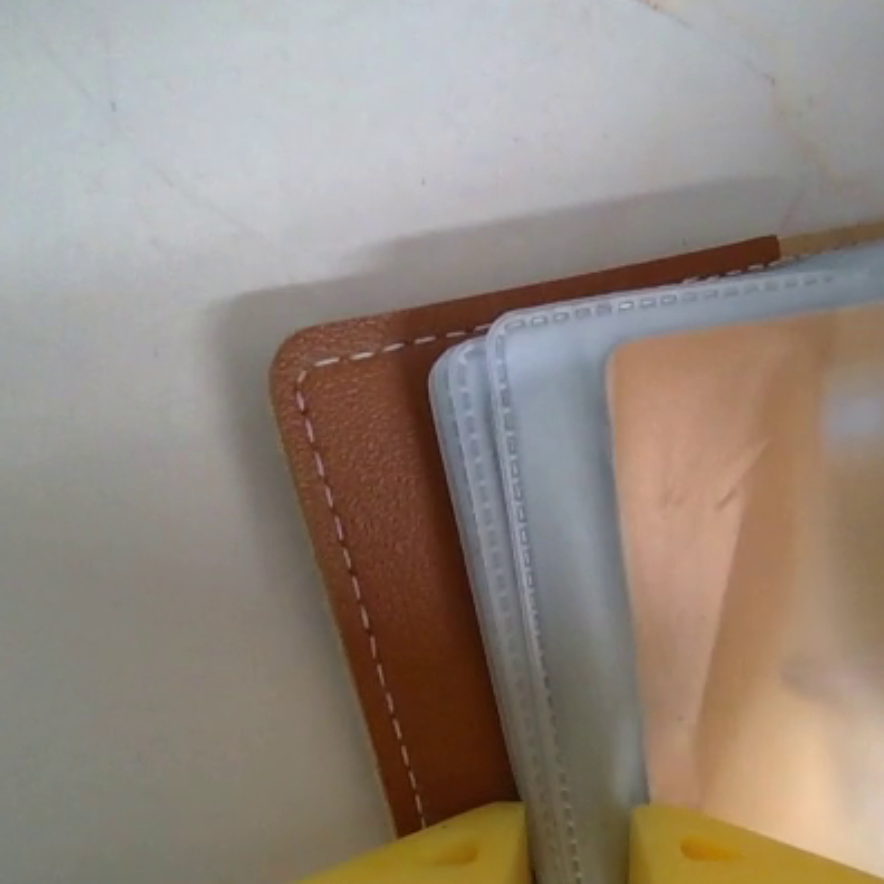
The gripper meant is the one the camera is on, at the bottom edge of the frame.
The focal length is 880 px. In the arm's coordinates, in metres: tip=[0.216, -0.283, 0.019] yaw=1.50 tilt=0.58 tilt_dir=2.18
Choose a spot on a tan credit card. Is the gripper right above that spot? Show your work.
Tan credit card: at (833, 590)
Going straight down, the gripper lands at: (578, 847)
Error right in the picture ≈ 0.026 m
Error up in the picture ≈ 0.027 m
Picture right, in the arm's axes = (cos(yaw), sin(yaw)) = (cos(1.50), sin(1.50)) = (0.071, 0.997)
Picture up, in the arm's axes = (-sin(yaw), cos(yaw)) = (-0.997, 0.071)
Move = error right · picture right + error up · picture up = 0.026 · (0.071, 0.997) + 0.027 · (-0.997, 0.071) = (-0.025, 0.028) m
Goal = tip + move = (0.216, -0.283) + (-0.025, 0.028) = (0.191, -0.255) m
Distance to move = √((-0.025)² + 0.028²) = 0.038 m
Lined up (within 0.02 m)? 0.038 ≥ 0.02, so no
